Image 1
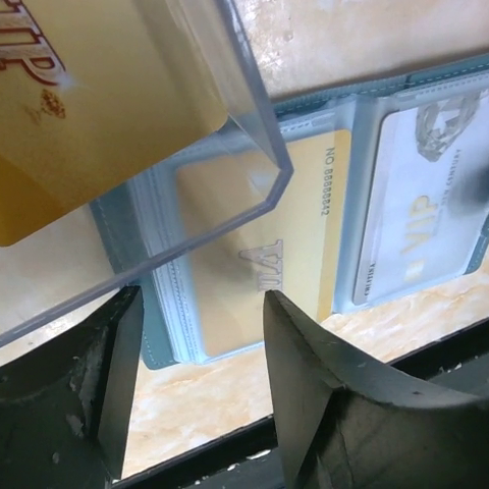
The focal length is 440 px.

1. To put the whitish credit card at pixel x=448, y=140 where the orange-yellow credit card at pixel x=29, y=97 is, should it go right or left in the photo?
Left.
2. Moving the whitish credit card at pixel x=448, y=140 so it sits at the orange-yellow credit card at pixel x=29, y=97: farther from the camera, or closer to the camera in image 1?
Closer.
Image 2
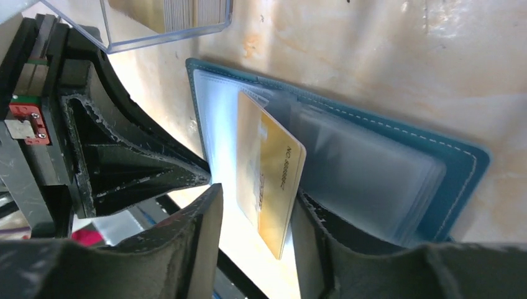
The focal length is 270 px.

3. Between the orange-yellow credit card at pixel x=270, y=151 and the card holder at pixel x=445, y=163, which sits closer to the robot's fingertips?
The orange-yellow credit card.
